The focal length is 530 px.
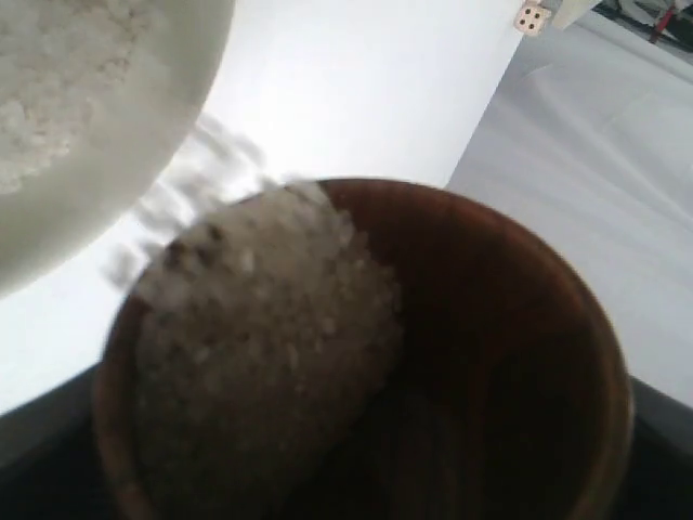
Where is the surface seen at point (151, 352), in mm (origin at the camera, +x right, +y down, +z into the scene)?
(-30, 17, 83)

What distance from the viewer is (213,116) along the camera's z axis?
22.6 centimetres

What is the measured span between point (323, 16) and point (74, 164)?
150 mm

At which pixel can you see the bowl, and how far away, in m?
[140, 152], 0.145 m

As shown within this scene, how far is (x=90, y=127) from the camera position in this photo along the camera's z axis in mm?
140

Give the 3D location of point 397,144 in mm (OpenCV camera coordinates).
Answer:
(45, -82, 460)

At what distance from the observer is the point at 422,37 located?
14.29 inches

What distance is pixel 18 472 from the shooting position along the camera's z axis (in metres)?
0.064

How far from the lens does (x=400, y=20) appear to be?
0.318 m

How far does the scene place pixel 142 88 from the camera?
0.465ft

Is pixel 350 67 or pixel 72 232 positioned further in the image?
pixel 350 67

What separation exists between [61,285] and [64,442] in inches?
6.48

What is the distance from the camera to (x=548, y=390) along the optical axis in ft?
0.290

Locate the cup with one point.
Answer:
(508, 326)

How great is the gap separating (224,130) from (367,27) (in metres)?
0.107

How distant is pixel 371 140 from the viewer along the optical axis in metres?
0.401

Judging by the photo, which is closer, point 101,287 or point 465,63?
point 101,287

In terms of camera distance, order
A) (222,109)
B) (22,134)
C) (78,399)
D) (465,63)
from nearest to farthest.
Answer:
1. (78,399)
2. (22,134)
3. (222,109)
4. (465,63)

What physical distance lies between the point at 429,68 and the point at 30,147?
33.5cm
